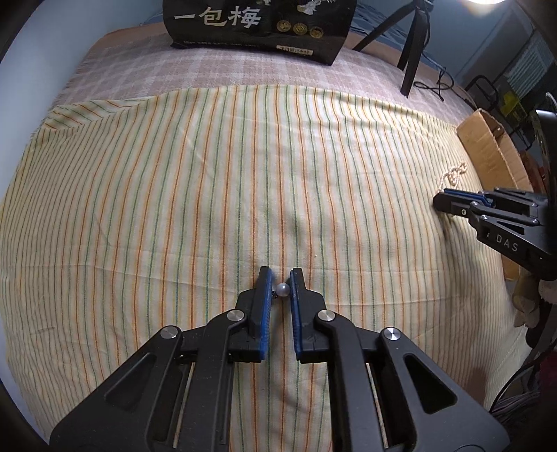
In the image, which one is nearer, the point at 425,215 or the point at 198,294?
the point at 198,294

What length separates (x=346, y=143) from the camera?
0.574ft

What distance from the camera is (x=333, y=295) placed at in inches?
5.10

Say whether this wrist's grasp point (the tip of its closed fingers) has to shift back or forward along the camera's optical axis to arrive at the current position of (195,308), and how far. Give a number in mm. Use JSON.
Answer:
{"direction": "back", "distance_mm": 18}

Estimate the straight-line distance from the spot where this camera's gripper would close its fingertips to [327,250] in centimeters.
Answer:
3.7

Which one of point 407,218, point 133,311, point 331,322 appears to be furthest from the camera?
point 407,218

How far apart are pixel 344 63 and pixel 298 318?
12.63 inches

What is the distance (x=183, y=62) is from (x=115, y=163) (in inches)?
5.97

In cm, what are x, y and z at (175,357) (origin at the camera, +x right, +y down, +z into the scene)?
(-3.5, 4.7, 5.6)

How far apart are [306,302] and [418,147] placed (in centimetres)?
21.3

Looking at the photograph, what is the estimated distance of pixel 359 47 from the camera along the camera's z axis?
267 millimetres

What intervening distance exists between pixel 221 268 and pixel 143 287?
0.053 meters

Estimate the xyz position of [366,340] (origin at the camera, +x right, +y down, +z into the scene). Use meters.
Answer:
(0.033, 0.046, 0.067)

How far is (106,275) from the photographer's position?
4.10 inches

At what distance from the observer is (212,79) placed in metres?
0.178

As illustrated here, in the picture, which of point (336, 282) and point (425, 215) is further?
point (425, 215)

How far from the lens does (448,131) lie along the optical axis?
0.765 ft

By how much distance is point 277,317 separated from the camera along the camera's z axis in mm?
119

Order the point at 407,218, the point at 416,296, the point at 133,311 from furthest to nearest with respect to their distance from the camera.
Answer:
the point at 407,218, the point at 416,296, the point at 133,311

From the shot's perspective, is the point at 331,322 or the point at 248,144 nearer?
the point at 331,322

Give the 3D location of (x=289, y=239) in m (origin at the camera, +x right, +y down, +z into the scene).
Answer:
(0.007, 0.013, 0.137)

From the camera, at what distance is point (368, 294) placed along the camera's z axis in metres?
0.133

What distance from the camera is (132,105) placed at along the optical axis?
148 millimetres

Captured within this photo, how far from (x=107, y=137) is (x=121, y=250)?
106mm

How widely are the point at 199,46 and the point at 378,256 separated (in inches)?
12.46

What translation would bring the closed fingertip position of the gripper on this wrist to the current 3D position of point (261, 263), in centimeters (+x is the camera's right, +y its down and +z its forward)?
(-1.0, -0.8, -0.2)

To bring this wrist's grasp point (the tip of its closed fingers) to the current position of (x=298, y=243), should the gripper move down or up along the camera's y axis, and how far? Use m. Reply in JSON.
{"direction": "up", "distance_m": 0.019}
